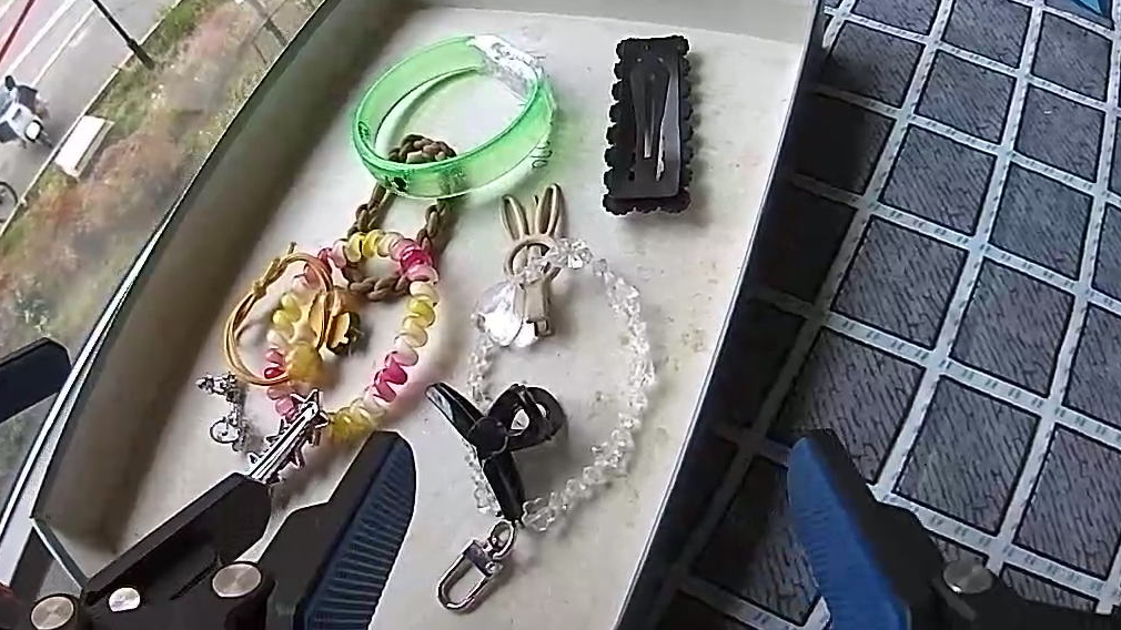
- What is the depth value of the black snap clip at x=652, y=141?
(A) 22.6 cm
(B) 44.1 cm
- (A)
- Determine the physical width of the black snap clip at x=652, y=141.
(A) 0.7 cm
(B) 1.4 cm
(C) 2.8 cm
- (C)
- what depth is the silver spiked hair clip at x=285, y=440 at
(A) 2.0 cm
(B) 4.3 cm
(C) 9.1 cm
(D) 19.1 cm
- (D)
